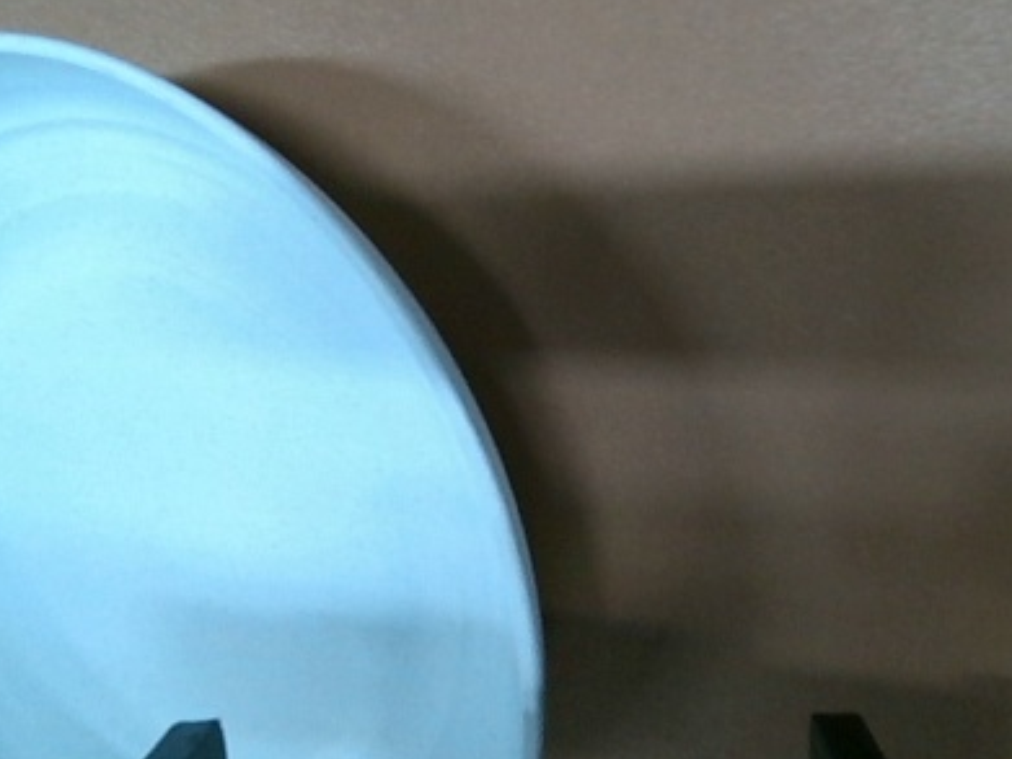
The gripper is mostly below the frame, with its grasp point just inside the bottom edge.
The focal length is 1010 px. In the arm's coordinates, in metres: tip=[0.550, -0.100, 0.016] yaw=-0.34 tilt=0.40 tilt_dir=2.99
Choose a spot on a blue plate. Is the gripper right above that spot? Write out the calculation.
Blue plate: pixel (112, 501)
Where the gripper would land: (520, 736)
Error right in the image ≈ -0.104 m
Error up in the image ≈ 0.024 m
Image right, in the arm's axes = (cos(yaw), sin(yaw)) = (cos(-0.34), sin(-0.34)) = (0.943, -0.333)
Image up, in the arm's axes = (-sin(yaw), cos(yaw)) = (0.333, 0.943)
Move = error right * image right + error up * image up = -0.104 * (0.943, -0.333) + 0.024 * (0.333, 0.943) = (-0.090, 0.057) m
New position = tip + move = (0.550, -0.100) + (-0.090, 0.057) = (0.460, -0.043) m
Distance to move = sqrt((-0.090)^2 + 0.057^2) = 0.107 m
Lined up (within 0.02 m)? 0.107 >= 0.02, so no
